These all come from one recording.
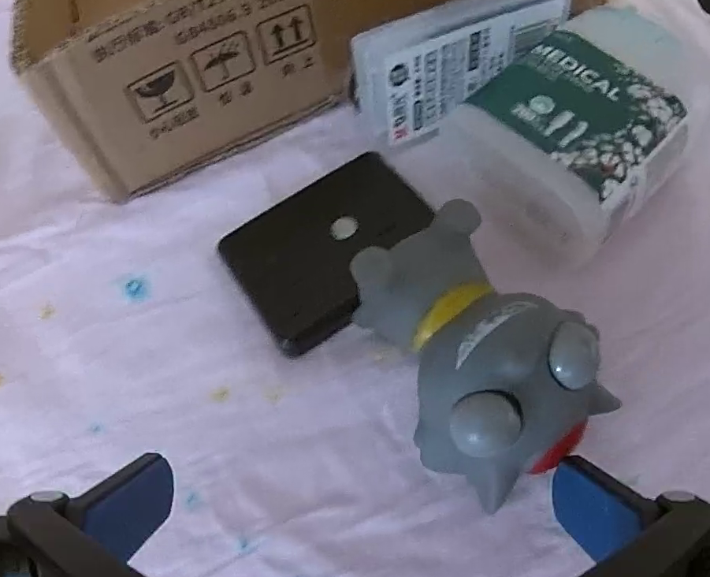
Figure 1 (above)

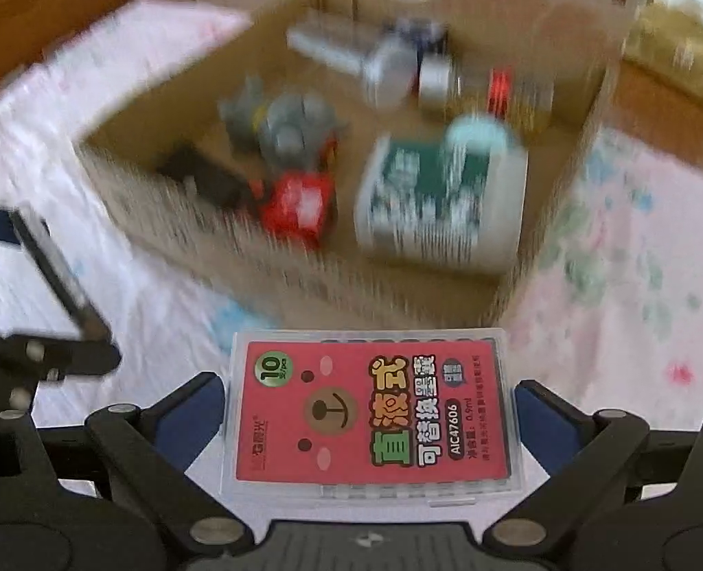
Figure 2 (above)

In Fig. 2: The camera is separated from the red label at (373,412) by 132 mm.
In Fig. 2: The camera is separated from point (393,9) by 362 mm.
